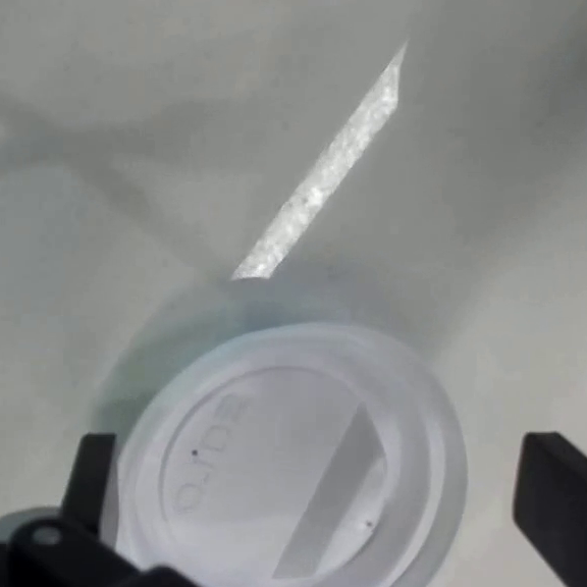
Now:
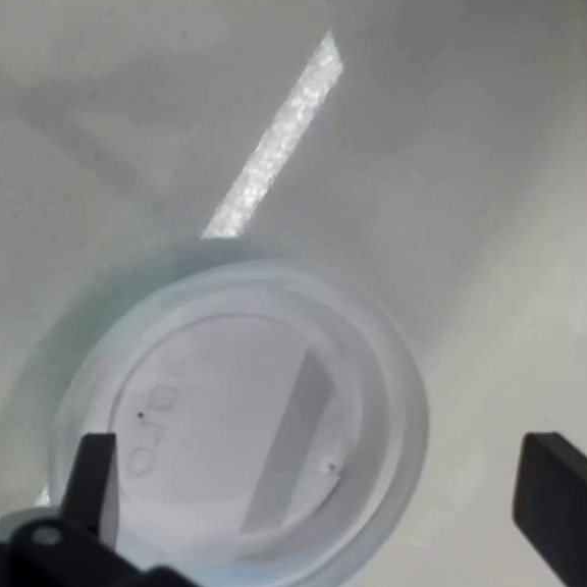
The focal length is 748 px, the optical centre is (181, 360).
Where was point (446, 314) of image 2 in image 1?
[492, 381]
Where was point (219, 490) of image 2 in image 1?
[259, 537]
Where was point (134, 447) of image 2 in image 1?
[183, 483]
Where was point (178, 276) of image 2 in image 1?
[241, 327]
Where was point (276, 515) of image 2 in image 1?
[311, 564]
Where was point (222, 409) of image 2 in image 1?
[270, 458]
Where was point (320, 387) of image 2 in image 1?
[365, 443]
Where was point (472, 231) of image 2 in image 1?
[523, 303]
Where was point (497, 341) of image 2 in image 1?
[538, 410]
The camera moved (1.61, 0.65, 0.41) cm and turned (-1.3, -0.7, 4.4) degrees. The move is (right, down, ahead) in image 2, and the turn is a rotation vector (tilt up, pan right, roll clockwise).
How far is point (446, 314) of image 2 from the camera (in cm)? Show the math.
Match in image 1: (492, 381)
Lens distortion: small
Corrected for the turn = (492, 381) rotated by (1.3, 0.7, -4.4) degrees = (503, 340)
Shift in x = 503 - 446 = 57 px
Pixels from centre = 503 - 181 = 322 px
Depth = (focal length * move right - pixels from centre * move ahead) / shift = (748 * 1.61 - 322 * 0.41) / 57 = (1204.28 - 132.02) / 57 = 1072.26 / 57 = 18.8 cm
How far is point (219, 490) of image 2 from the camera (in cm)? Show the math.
Match in image 1: (259, 537)
Lens distortion: small
Corrected for the turn = (259, 537) rotated by (1.3, 0.7, -4.4) degrees = (280, 513)
Shift in x = 280 - 219 = 61 px
Pixels from centre = 280 - 181 = 99 px
Depth = (focal length * move right - pixels from centre * move ahead) / shift = (748 * 1.61 - 99 * 0.41) / 61 = (1204.28 - 40.59) / 61 = 1163.69 / 61 = 19.1 cm
